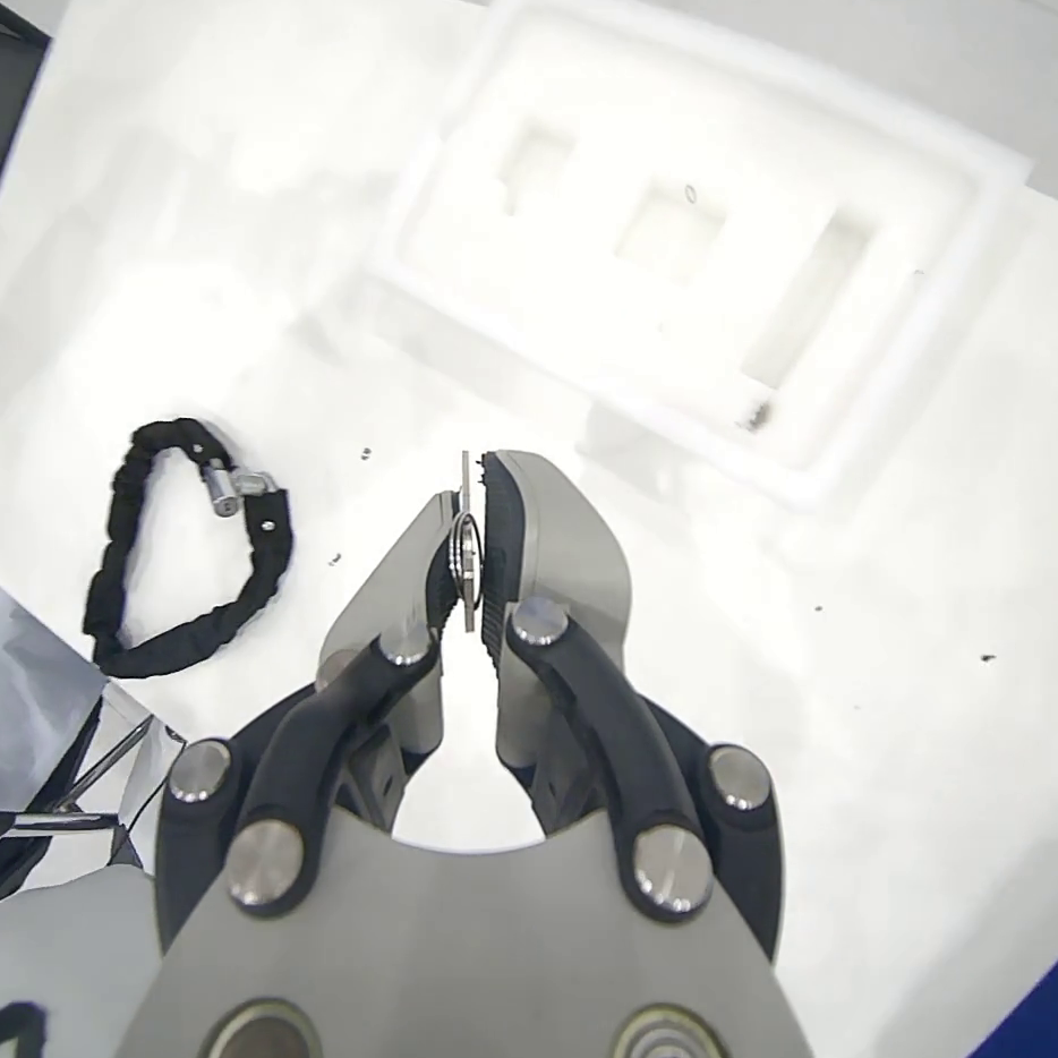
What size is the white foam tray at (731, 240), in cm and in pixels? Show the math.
Real size ≈ 30.0 cm
Edges: (449, 90), (926, 342)
Size in pixels = √((926 - 449)² + (342 - 90)²) = 539 px
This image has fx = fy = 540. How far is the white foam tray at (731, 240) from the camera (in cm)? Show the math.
Distance from the camera = focal length · real size / size in pixels = 540 · 30.0 / 539 = 30.1 cm
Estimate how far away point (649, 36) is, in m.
0.279
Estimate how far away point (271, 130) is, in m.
0.393
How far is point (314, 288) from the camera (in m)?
0.391
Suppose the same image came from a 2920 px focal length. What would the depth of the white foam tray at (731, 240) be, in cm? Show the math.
Distance from the camera = focal length · real size / size in pixels = 2920 · 30.0 / 539 = 162.5 cm
